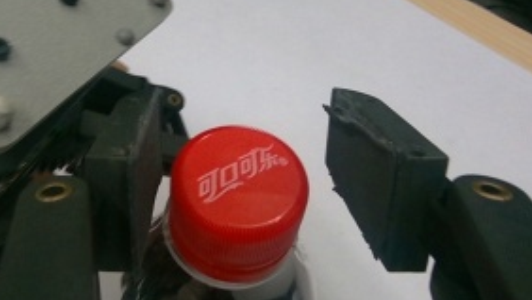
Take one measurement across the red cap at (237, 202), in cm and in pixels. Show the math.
Real size ≈ 3.7 cm
Edge pixels: (225, 287), (248, 126)
Size in the image = √((248 − 225)² + (287 − 126)²) = 163 px
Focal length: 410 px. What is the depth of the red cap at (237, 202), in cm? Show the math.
Depth = focal length × real size ÷ size in the image = 410 × 3.7 ÷ 163 = 9.3 cm
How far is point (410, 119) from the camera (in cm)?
35.6
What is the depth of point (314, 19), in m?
0.454
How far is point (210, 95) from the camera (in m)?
0.373
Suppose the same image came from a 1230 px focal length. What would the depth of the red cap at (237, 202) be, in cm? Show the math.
Depth = focal length × real size ÷ size in the image = 1230 × 3.7 ÷ 163 = 27.9 cm
